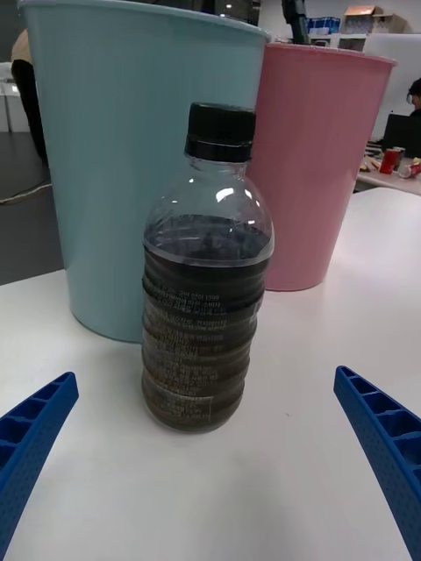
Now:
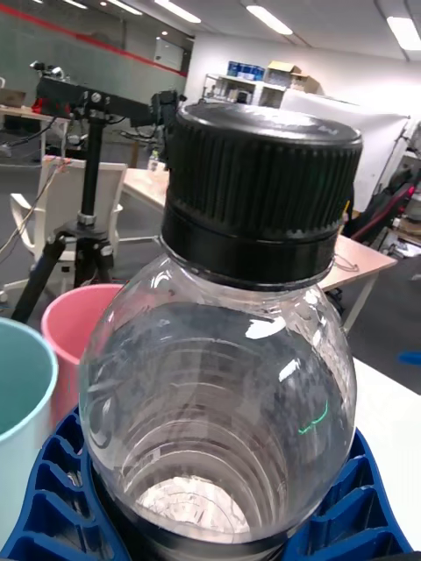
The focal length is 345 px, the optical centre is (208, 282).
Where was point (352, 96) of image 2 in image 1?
out of view
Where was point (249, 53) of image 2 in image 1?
[321, 4]
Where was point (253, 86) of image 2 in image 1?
[328, 40]
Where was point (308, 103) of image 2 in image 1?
[394, 45]
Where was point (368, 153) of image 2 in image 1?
out of view
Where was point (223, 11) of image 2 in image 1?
out of view
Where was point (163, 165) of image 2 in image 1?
hidden
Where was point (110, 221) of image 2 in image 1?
hidden
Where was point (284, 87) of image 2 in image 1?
[365, 33]
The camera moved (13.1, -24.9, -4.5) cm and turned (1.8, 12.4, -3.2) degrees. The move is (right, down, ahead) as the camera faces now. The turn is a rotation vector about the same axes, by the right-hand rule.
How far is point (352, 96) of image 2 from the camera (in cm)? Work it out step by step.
In image 1: out of view, so can't triangulate
Depth ≈ 582.5 cm
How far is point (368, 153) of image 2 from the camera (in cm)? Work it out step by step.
In image 1: out of view, so can't triangulate
Depth ≈ 534.0 cm
